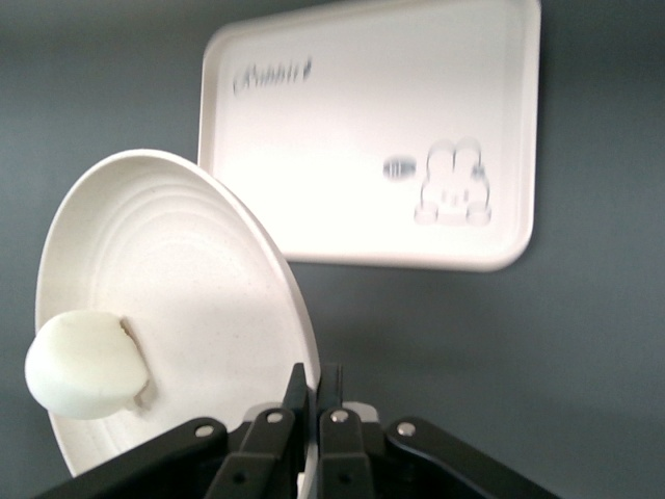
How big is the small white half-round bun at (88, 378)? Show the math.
Actual span ~ 5.9 cm
Endpoints: (57, 315), (107, 415)
Span in the image = sqrt((107 - 57)**2 + (415 - 315)**2) = 112 px
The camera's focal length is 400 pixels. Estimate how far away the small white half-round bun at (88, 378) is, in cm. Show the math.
Depth = focal length * actual span / span in the image = 400 * 5.9 / 112 = 21.1 cm
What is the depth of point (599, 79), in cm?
28.5
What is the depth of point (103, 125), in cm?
45.6
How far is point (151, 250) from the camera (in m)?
0.20
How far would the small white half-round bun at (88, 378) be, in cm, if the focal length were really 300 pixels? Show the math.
Depth = focal length * actual span / span in the image = 300 * 5.9 / 112 = 15.8 cm
